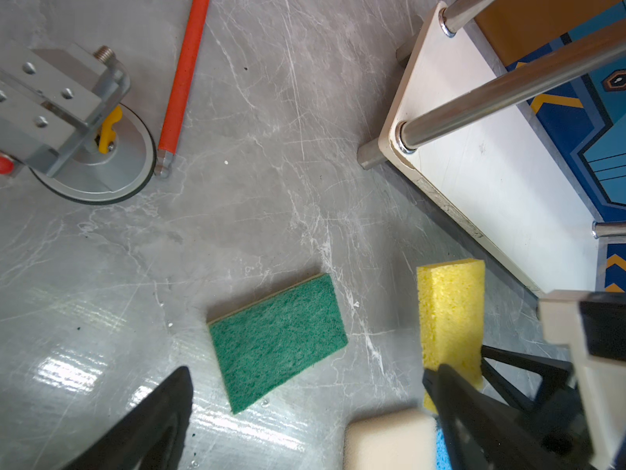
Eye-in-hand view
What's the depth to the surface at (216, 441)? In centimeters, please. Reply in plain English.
That's 21.4 cm.
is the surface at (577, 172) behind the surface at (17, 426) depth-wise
yes
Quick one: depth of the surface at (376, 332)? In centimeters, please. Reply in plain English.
Looks like 29.6 cm.
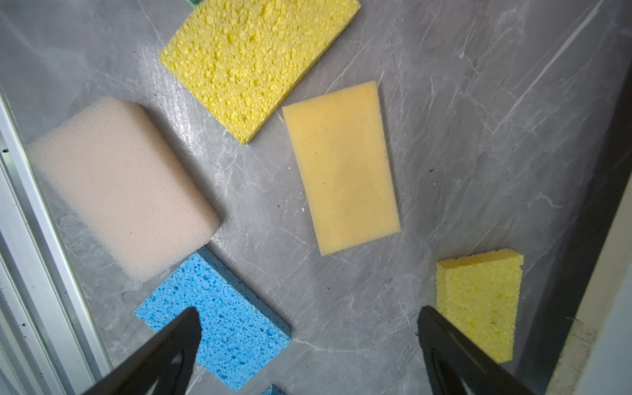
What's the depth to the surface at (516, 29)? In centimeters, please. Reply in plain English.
That's 18.4 cm.
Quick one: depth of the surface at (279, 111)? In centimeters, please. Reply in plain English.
Looks like 17.9 cm.
